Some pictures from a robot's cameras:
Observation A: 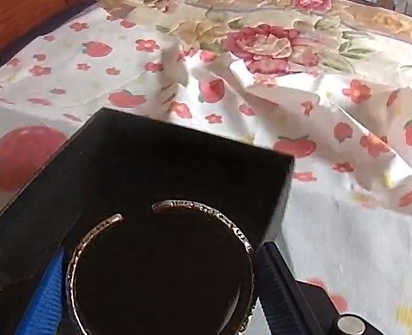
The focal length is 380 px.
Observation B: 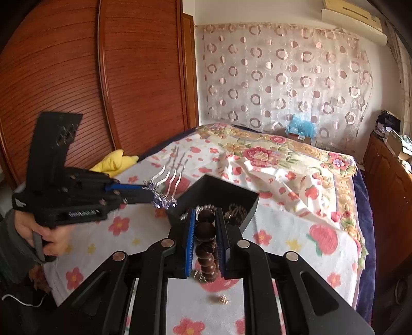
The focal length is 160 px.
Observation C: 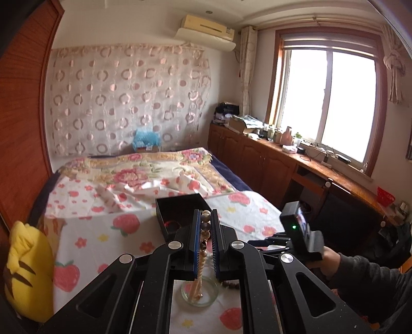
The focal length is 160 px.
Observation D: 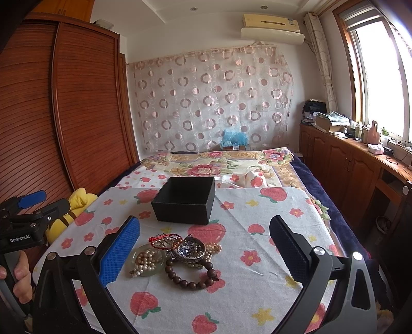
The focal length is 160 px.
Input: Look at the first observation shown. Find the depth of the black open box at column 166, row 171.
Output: 23.9 cm
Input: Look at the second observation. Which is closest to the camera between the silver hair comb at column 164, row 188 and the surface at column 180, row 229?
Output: the surface at column 180, row 229
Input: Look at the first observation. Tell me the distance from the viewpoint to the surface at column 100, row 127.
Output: 23.4 cm
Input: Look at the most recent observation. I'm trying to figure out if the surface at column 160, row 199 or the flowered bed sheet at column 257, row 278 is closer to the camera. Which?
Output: the flowered bed sheet at column 257, row 278
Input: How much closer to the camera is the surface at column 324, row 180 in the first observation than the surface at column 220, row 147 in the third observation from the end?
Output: 61.5 cm
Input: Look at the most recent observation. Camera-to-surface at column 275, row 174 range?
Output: 109.8 cm
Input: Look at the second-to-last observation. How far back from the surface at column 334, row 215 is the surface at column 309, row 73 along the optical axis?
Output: 77.0 cm
